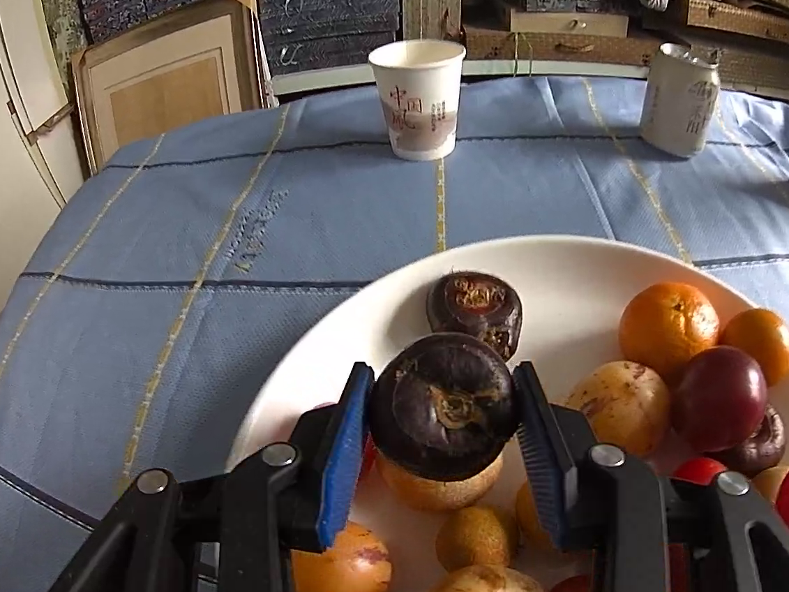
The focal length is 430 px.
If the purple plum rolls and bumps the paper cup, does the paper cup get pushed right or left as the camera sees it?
left
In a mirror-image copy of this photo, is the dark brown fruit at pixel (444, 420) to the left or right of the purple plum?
right
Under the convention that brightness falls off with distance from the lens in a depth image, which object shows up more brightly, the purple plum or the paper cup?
the purple plum
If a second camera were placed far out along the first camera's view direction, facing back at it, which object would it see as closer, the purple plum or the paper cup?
the paper cup
